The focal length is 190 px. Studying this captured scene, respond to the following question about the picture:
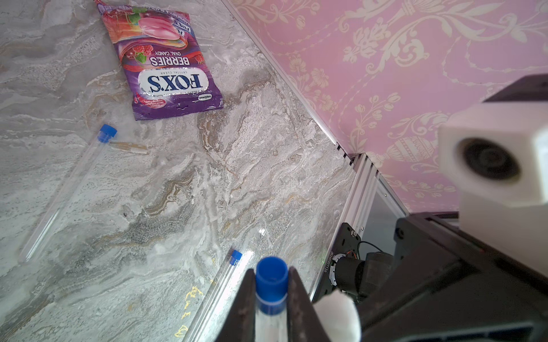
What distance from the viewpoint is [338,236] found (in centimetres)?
44.4

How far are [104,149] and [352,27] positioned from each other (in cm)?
46.6

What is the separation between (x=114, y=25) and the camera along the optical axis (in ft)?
0.847

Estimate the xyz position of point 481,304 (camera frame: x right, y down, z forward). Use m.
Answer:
(0.090, 0.055, 0.082)

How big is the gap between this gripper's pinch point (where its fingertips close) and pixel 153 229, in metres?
0.238

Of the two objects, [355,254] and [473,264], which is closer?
[473,264]

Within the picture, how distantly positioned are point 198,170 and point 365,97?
408 mm

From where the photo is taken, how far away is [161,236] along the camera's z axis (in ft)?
0.884

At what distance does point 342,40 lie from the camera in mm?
404

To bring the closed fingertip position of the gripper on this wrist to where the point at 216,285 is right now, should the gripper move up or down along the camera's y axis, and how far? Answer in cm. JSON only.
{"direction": "down", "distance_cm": 11.8}

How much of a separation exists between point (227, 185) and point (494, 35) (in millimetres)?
473

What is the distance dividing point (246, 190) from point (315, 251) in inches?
7.75

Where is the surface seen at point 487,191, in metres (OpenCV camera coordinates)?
(0.091, 0.009, 0.081)

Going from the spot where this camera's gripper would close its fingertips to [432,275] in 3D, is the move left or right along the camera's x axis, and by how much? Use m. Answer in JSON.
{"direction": "right", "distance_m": 0.082}

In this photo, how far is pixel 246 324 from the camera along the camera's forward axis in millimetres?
63

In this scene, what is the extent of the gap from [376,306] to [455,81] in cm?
44.4

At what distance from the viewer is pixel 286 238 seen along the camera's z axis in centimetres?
37.6

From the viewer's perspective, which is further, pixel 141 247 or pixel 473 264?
pixel 141 247

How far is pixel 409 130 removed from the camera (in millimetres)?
463

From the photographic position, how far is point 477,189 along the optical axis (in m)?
0.084

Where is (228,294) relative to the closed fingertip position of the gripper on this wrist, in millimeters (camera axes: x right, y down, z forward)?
(-69, 136, 207)

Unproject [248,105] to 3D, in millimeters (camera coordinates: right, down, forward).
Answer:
(-47, -117, 384)

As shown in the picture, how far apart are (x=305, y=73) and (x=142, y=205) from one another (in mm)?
449

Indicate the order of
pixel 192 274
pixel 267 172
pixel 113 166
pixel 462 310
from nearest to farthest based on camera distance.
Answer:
pixel 462 310 → pixel 113 166 → pixel 192 274 → pixel 267 172

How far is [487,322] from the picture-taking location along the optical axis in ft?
0.254

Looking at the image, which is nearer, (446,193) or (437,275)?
(437,275)

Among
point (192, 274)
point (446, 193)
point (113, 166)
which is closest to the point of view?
point (113, 166)
